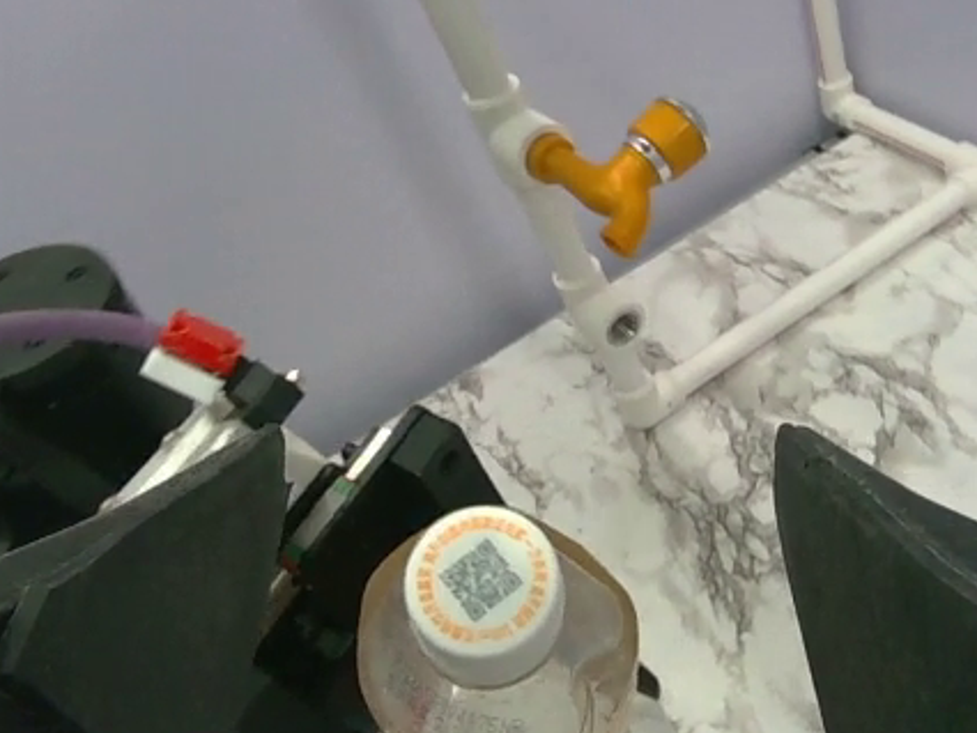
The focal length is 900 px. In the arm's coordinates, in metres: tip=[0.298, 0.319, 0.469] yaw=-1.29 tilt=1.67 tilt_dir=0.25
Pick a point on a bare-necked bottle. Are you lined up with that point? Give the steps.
Bare-necked bottle: at (499, 649)
Going straight down, the gripper lands at: (651, 671)
Gap right in the image ≈ -0.015 m
Gap up in the image ≈ -0.019 m, after correcting for the viewing angle (in raw pixels, the point is above the landing spot)
Image right, in the arm's axes = (cos(yaw), sin(yaw)) = (cos(-1.29), sin(-1.29)) = (0.277, -0.961)
Image up, in the arm's axes = (-sin(yaw), cos(yaw)) = (0.961, 0.277)
Move = gap right * image right + gap up * image up = -0.015 * (0.277, -0.961) + (-0.019) * (0.961, 0.277) = (-0.022, 0.009) m
Target = tip + move = (0.298, 0.319) + (-0.022, 0.009) = (0.276, 0.328) m
Distance to move = sqrt((-0.022)^2 + 0.009^2) = 0.024 m
Lined up (within 0.02 m)? 0.024 >= 0.02, so no
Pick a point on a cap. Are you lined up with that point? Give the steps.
Cap: at (486, 577)
Going straight down, the gripper lands at: (651, 671)
Gap right in the image ≈ -0.017 m
Gap up in the image ≈ -0.008 m, after correcting for the viewing angle (in raw pixels, the point is above the landing spot)
Image right, in the arm's axes = (cos(yaw), sin(yaw)) = (cos(-1.29), sin(-1.29)) = (0.277, -0.961)
Image up, in the arm's axes = (-sin(yaw), cos(yaw)) = (0.961, 0.277)
Move = gap right * image right + gap up * image up = -0.017 * (0.277, -0.961) + (-0.008) * (0.961, 0.277) = (-0.012, 0.014) m
Target = tip + move = (0.298, 0.319) + (-0.012, 0.014) = (0.286, 0.333) m
Distance to move = sqrt((-0.012)^2 + 0.014^2) = 0.018 m
Lined up (within 0.02 m)? 0.018 < 0.02, so yes
